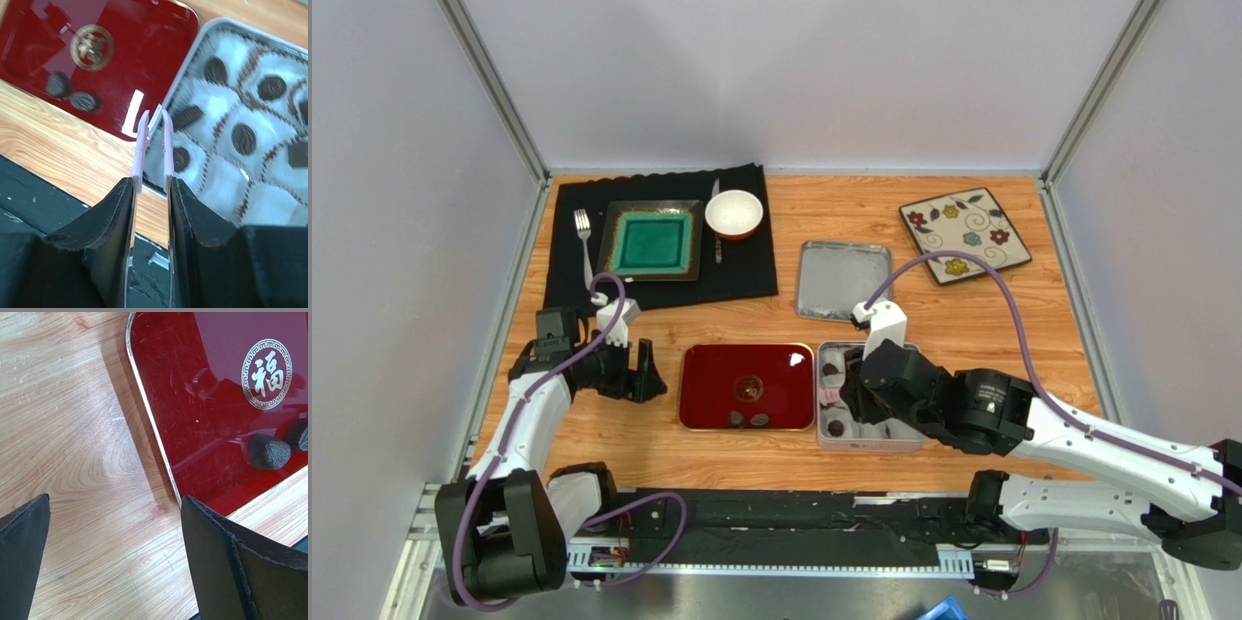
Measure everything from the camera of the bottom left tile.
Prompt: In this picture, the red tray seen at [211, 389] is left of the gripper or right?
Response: Hmm, right.

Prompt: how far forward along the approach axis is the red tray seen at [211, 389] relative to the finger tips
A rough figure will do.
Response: Still 10 cm.

